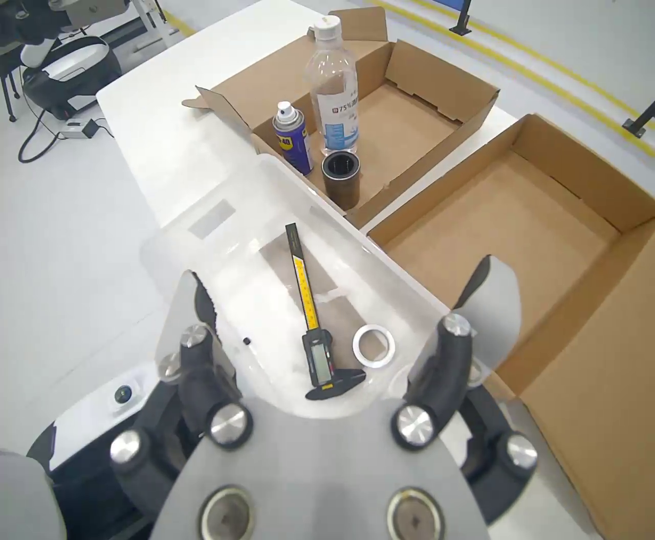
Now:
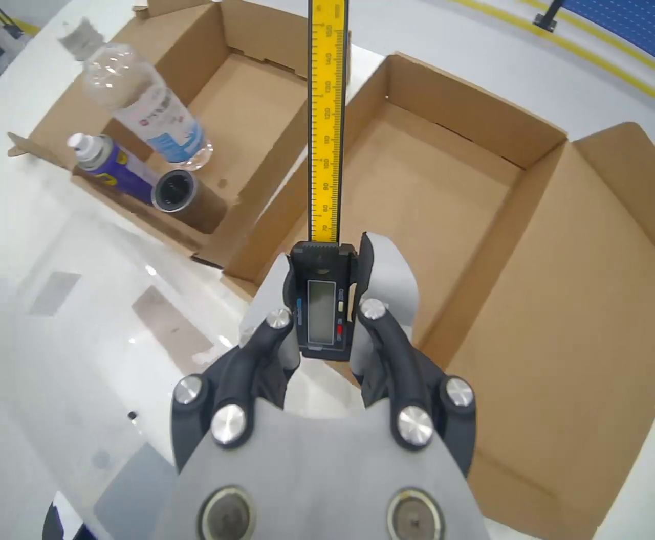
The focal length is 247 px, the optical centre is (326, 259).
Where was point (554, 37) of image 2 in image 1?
[640, 142]
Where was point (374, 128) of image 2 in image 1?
[497, 167]
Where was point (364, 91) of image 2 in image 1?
[499, 137]
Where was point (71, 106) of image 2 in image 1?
[246, 85]
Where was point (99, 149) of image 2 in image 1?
[295, 118]
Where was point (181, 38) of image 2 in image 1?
[359, 60]
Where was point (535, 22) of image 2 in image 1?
[624, 125]
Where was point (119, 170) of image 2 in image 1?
[299, 139]
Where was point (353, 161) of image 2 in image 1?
[474, 188]
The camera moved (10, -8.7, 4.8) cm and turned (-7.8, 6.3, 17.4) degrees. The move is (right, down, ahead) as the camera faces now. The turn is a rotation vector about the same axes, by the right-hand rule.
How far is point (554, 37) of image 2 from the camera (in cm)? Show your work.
Match in image 1: (640, 142)
Lens distortion: too large to triangulate
Estimated depth ~ 131.7 cm
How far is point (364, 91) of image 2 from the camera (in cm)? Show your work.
Match in image 1: (499, 137)
Lens distortion: too large to triangulate
Estimated depth ~ 27.4 cm
